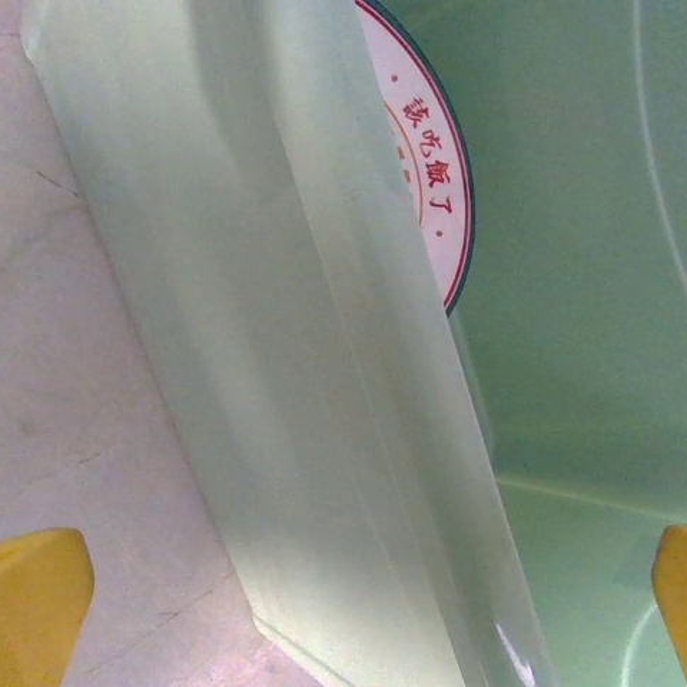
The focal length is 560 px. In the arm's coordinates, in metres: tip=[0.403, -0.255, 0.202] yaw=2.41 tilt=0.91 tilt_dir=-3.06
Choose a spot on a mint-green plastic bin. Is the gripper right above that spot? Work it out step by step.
Mint-green plastic bin: pixel (275, 358)
Where the gripper would land: (76, 487)
Error right in the image ≈ 0.011 m
Error up in the image ≈ 0.040 m
Image right, in the arm's axes = (cos(yaw), sin(yaw)) = (cos(2.41), sin(2.41)) = (-0.744, 0.668)
Image up, in the arm's axes = (-sin(yaw), cos(yaw)) = (-0.668, -0.744)
Move = error right · image right + error up · image up = 0.011 · (-0.744, 0.668) + 0.040 · (-0.668, -0.744) = (-0.035, -0.022) m
Goal = tip + move = (0.403, -0.255) + (-0.035, -0.022) = (0.368, -0.277) m
Distance to move = √((-0.035)² + (-0.022)²) = 0.041 m
Lined up (within 0.02 m)? 0.041 ≥ 0.02, so no
